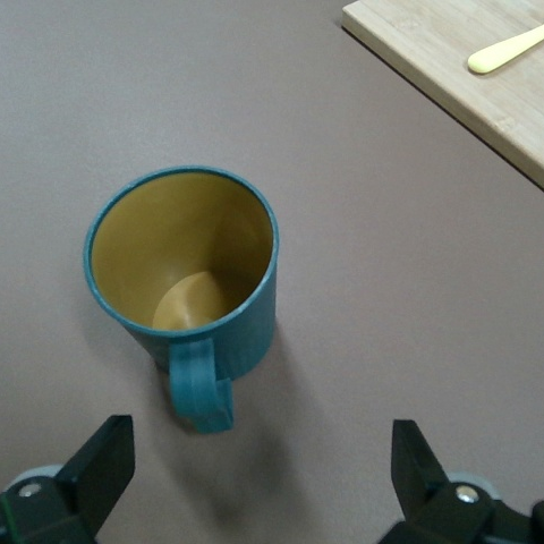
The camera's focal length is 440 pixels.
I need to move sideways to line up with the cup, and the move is 5.3 centimetres left.
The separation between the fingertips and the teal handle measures 3.0 centimetres.
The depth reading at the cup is 25.2 centimetres.
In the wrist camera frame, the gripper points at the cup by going up.
